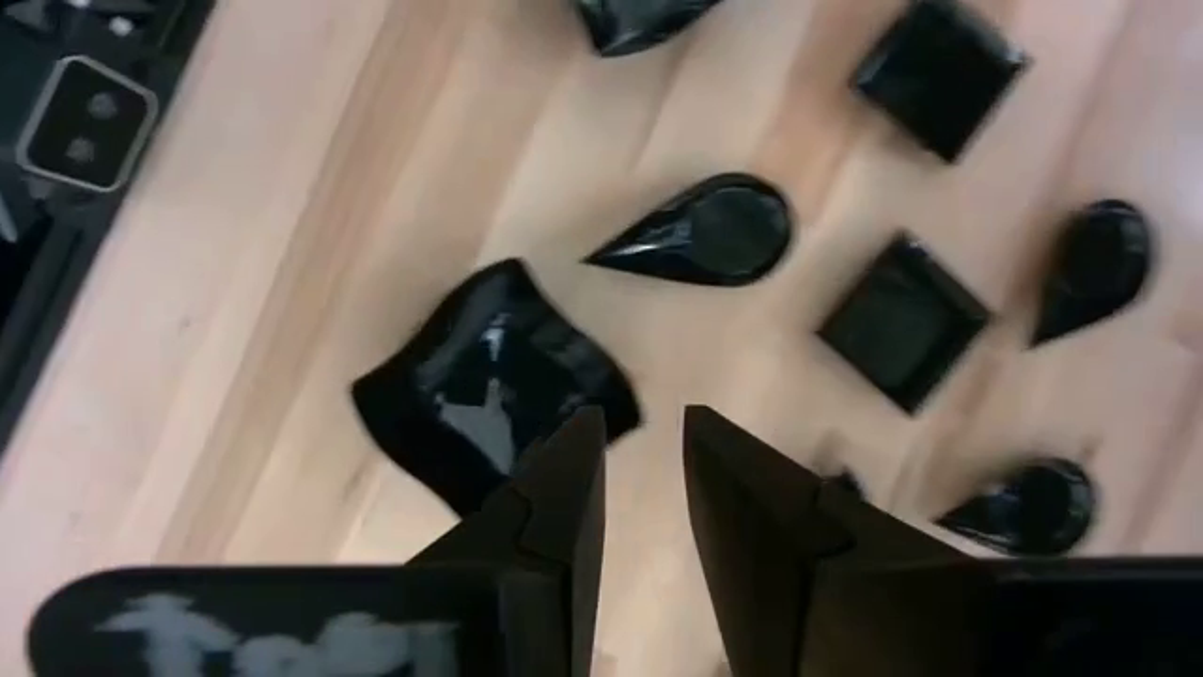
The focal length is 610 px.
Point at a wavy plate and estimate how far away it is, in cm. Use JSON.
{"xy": [493, 384], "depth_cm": 23.1}
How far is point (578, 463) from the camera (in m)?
0.081
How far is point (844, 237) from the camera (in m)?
0.279
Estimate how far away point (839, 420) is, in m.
0.282
